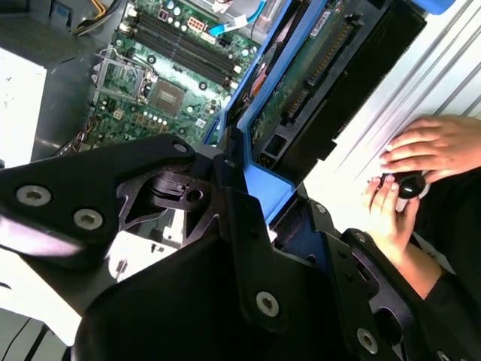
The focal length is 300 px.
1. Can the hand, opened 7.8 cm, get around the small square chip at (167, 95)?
yes
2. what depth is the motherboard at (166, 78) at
40 cm
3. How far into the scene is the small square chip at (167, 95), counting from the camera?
41 cm
